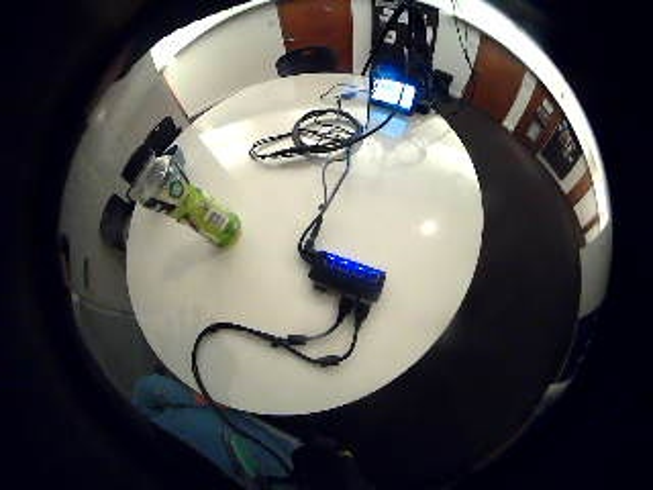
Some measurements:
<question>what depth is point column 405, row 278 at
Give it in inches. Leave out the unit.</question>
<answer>7.5</answer>
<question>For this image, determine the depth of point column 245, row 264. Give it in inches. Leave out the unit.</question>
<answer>8.2</answer>
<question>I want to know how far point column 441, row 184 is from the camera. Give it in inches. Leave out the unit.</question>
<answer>9.6</answer>
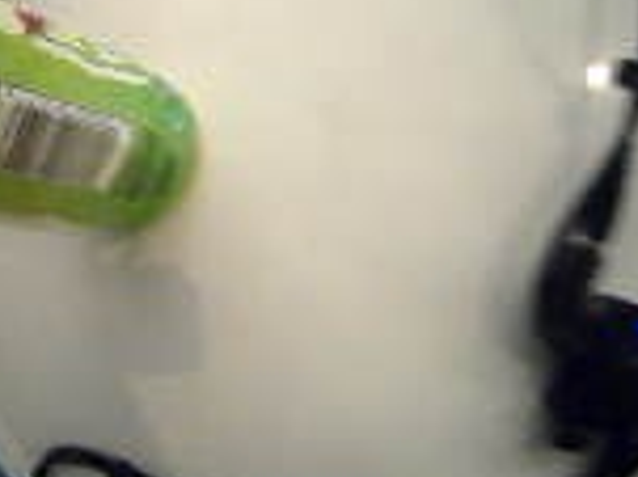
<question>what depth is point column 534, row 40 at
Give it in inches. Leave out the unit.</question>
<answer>3.2</answer>
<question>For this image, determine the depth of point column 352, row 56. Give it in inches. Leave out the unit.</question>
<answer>3.6</answer>
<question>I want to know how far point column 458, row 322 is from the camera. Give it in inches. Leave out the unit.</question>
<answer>3.7</answer>
